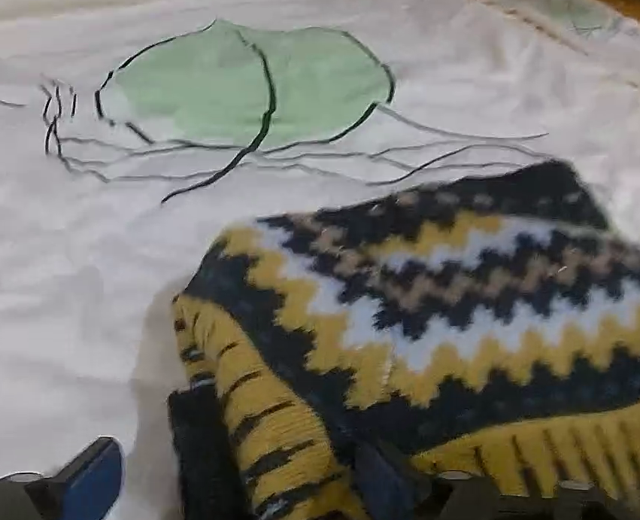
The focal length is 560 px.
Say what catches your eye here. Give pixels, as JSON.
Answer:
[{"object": "folded knit garment", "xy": [456, 324]}]

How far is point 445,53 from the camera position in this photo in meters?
0.510

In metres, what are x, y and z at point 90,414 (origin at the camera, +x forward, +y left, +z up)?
(0.175, 0.078, -0.052)

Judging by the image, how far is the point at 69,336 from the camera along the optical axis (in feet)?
0.660

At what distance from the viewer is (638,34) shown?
766 mm

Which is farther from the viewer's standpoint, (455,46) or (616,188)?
(455,46)

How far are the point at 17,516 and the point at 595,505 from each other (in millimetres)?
98

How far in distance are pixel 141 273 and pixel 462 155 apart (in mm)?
218

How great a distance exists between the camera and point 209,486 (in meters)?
0.151

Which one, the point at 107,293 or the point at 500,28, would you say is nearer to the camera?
the point at 107,293

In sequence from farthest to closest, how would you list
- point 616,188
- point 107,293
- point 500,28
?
1. point 500,28
2. point 616,188
3. point 107,293

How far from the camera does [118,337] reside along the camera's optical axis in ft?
0.670

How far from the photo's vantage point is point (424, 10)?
1.983 feet

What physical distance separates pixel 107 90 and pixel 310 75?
0.522ft

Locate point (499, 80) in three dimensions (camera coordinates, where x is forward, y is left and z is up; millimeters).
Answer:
(478, -167, 166)

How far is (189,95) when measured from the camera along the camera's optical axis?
15.47 inches

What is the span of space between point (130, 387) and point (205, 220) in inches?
4.21

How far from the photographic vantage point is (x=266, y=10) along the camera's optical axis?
566 mm
